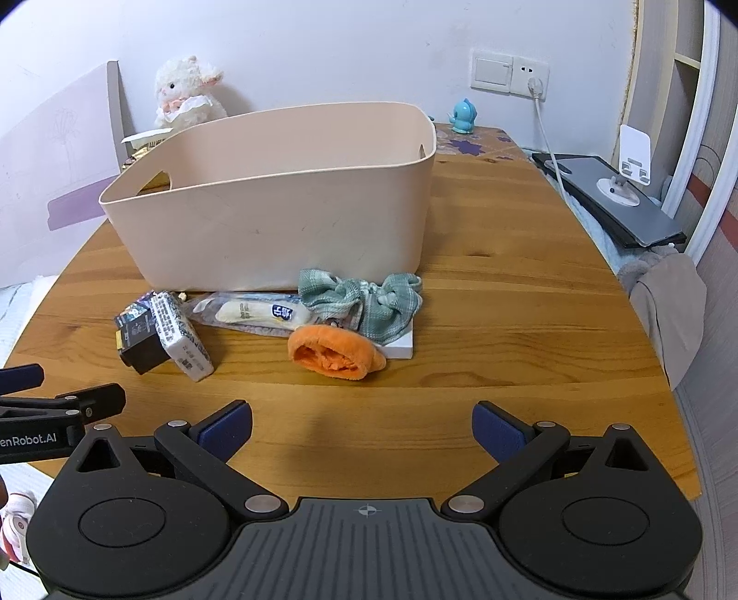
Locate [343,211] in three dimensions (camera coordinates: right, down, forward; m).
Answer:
(-0.015, -0.077, 0.223)

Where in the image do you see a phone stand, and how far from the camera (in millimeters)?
(613,198), 490 millimeters

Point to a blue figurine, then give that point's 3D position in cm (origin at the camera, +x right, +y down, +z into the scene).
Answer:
(463, 115), at (18.5, -40.1, 55.0)

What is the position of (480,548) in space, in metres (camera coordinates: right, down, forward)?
(0.018, 0.036, 0.045)

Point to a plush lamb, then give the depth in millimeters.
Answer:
(186, 90), 478 millimeters

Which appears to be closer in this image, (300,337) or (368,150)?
(300,337)

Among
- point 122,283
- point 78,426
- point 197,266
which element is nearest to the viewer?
point 78,426

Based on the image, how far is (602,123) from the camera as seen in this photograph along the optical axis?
1.854ft

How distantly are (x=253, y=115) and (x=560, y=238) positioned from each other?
0.388 m

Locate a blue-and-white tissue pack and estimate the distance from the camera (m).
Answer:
(182, 334), 0.212 m

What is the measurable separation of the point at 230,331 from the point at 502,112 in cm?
69.7

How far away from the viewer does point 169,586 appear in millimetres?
33

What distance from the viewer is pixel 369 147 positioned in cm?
36.5

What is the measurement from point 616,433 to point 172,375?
11.22 inches

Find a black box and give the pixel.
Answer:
(138,341)

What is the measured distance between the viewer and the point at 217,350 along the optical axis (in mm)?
262

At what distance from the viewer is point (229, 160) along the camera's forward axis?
0.379 meters

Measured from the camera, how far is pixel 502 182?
0.435 m

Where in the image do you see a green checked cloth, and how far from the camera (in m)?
(369, 297), 0.223 m

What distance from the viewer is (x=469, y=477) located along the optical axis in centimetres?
19.0

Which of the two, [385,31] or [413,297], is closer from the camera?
[413,297]

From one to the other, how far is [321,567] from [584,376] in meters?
0.257

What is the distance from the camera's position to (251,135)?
0.356 m
